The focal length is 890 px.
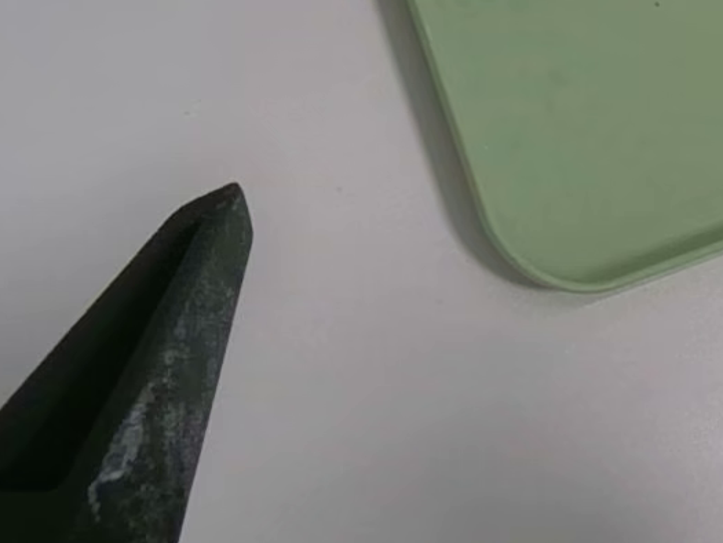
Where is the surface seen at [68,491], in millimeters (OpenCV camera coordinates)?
(-24, 18, 79)

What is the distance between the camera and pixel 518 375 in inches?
10.68

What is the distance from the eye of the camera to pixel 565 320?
10.85 inches

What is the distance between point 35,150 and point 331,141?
0.264ft

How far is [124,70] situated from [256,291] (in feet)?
0.24

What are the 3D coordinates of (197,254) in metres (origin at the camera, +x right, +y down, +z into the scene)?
(-0.019, -0.002, 0.110)

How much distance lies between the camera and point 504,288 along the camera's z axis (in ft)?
0.90

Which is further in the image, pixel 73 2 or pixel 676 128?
pixel 676 128

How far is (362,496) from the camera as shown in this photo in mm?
261

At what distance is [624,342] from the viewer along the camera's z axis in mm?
278

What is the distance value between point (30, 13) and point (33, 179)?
47 mm

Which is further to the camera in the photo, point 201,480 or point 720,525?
point 720,525

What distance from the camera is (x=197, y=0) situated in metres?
0.27

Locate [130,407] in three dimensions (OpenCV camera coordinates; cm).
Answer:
(-2.1, 1.3, 8.7)

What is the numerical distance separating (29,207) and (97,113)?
3.1 cm

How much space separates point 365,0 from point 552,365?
128 mm

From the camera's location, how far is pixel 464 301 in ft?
0.89

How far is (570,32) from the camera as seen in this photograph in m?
0.28

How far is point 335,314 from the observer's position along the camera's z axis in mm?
265

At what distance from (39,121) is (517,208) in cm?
13.8

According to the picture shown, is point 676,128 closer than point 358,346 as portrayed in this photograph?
No
